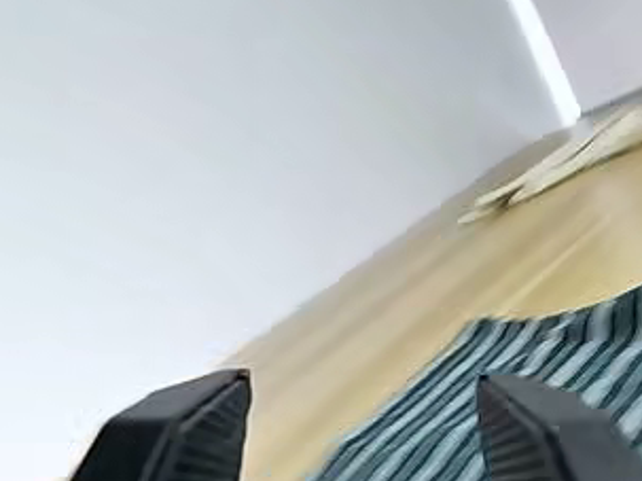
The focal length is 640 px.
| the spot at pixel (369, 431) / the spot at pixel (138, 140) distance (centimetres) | 47.0 |
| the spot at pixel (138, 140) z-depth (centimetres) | 72.1 |
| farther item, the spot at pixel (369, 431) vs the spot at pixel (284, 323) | spot at pixel (284, 323) |
